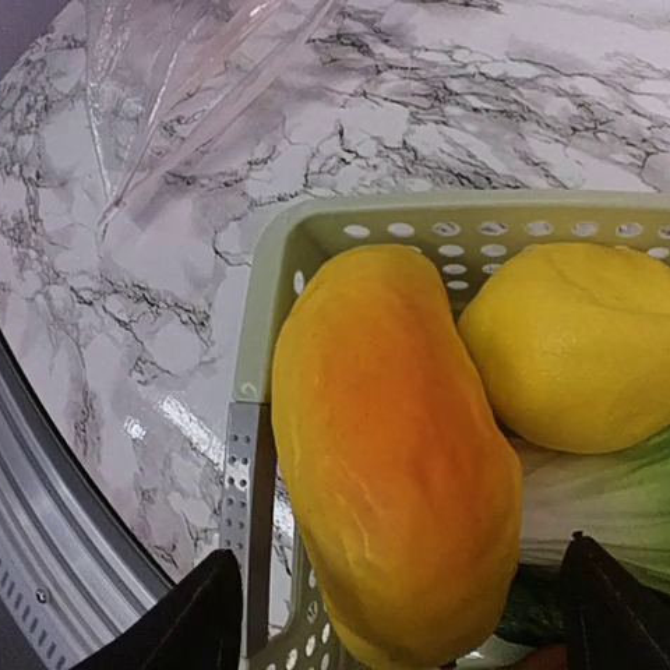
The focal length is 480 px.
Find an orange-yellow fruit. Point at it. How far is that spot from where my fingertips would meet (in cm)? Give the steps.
Where the fingertips would meet: pixel (397, 574), depth ~ 9.4 cm
Orange-yellow fruit: pixel (401, 471), depth ~ 9.4 cm
Forward = object depth - fingertip depth = 9.4 - 9.4 = 0.0 cm
Right of the fingertips ~ 0.1 cm
Down from the fingertips ~ -2.4 cm
Total distance = sqrt(forward**2 + right**2 + down**2) = sqrt(0.0**2 + 0.1**2 + (-2.4)**2) = 2.4 cm
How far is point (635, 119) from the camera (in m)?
0.222
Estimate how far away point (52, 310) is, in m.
0.272
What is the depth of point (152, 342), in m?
0.246
